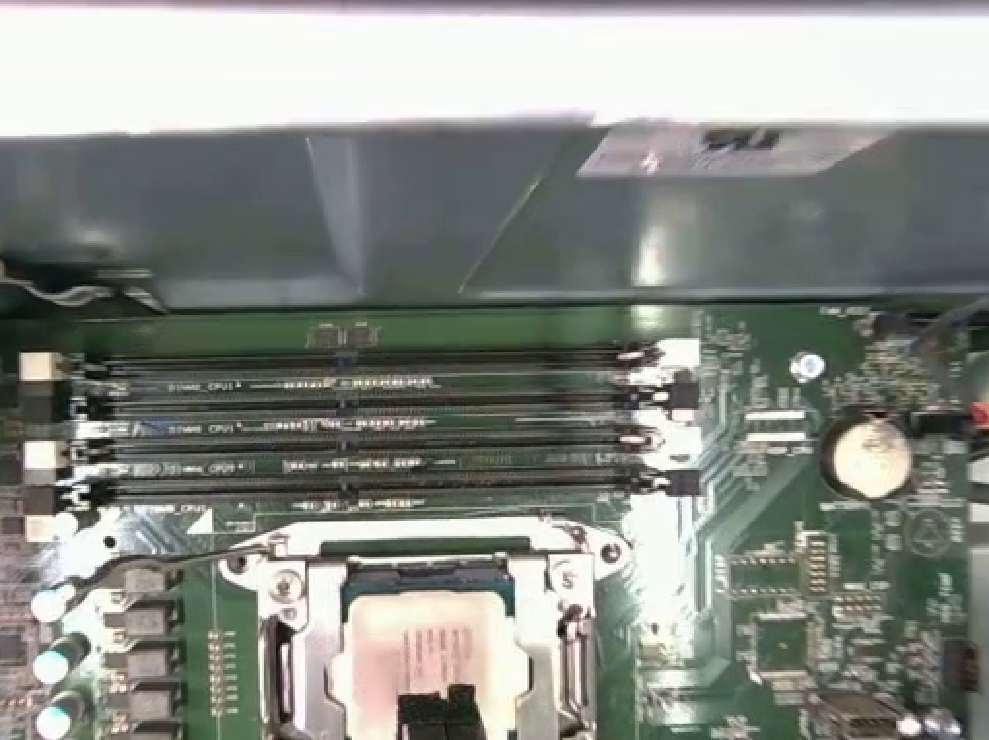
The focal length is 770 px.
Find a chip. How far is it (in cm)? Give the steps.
Pixel: (409, 641)
Edges: (330, 680), (526, 671)
Size in pixels = sqrt((526 - 330)^2 + (680 - 671)^2) = 196 px
Real size ≈ 4.8 cm
Distance from the camera = focal length * real size / size in pixels = 770 * 4.8 / 196 = 18.9 cm
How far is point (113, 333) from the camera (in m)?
0.190
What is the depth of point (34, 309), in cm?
18.6
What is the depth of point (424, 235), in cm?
12.8
